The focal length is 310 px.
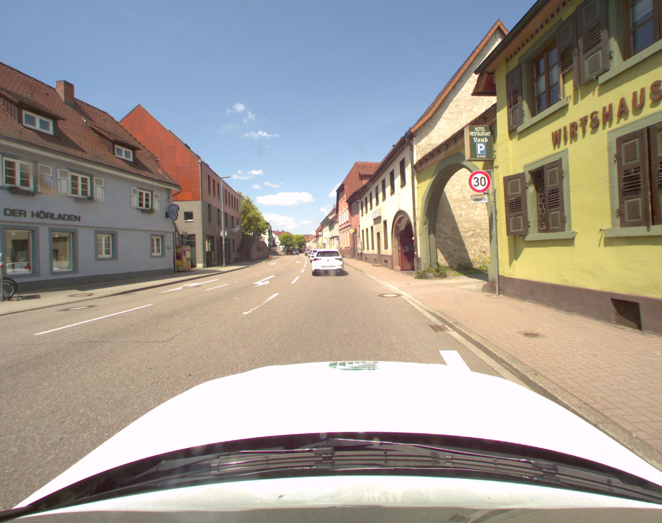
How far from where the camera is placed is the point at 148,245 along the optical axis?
19.1 m

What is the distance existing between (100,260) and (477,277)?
17895 millimetres

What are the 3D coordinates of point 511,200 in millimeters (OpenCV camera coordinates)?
(4378, -1456, 7098)

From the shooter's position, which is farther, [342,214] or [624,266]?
[342,214]

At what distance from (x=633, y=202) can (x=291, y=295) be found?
8.23 m

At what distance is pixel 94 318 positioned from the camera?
7.69 m

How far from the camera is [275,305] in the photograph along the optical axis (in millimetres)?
8228

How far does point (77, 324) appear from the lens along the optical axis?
7.13 meters

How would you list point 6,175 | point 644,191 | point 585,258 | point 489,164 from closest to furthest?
point 644,191, point 585,258, point 489,164, point 6,175

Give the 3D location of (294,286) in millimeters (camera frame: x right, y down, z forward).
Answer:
(-1380, 943, 12113)

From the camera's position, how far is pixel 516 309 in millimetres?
6064

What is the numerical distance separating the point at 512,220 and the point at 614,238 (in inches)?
98.2

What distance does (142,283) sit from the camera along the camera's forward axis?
16.2 metres

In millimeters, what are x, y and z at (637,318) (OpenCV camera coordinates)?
(4704, 852, 4485)

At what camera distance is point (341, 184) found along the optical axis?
3938 centimetres

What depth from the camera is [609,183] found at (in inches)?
184

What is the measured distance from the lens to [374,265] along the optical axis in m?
21.1

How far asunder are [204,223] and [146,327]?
79.0 ft

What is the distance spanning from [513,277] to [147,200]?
1978cm

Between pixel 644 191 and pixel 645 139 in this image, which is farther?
pixel 644 191

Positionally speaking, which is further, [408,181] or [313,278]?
[313,278]

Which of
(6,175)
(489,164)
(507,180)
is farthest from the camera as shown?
(6,175)

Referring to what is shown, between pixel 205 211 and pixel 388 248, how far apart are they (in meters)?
18.4
